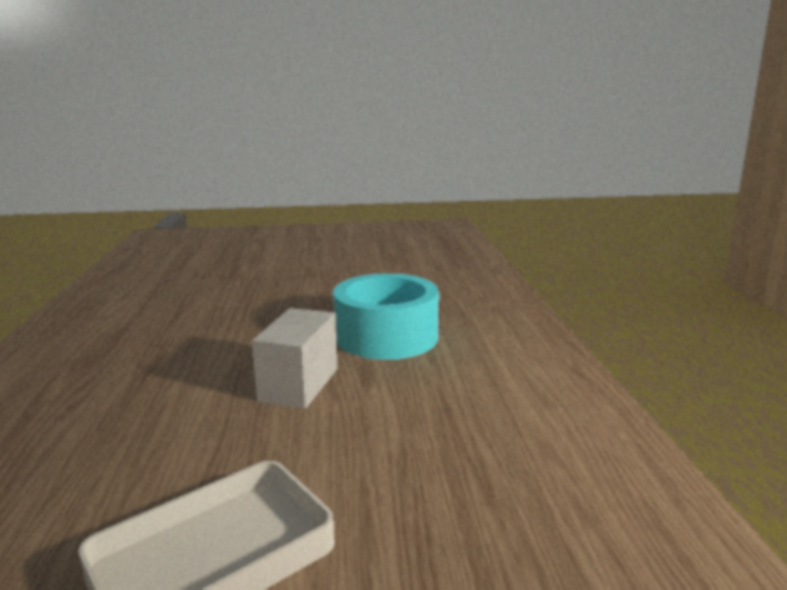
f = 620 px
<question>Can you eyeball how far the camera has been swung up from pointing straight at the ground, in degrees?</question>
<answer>around 70 deg</answer>
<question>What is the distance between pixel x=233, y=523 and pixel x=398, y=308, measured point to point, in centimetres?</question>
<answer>around 24.2cm</answer>
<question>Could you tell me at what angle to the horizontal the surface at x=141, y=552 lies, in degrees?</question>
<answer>around 1 deg</answer>
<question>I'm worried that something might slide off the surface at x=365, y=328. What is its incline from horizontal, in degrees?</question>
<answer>around 90 deg</answer>
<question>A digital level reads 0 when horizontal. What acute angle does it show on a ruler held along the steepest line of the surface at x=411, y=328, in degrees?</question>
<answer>around 90 deg</answer>
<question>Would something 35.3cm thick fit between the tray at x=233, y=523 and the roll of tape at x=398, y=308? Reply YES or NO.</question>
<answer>NO</answer>
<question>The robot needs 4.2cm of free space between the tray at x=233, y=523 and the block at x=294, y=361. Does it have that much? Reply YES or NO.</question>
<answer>YES</answer>
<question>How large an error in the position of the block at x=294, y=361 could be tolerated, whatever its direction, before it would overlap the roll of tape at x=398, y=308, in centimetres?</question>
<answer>around 3.0cm</answer>
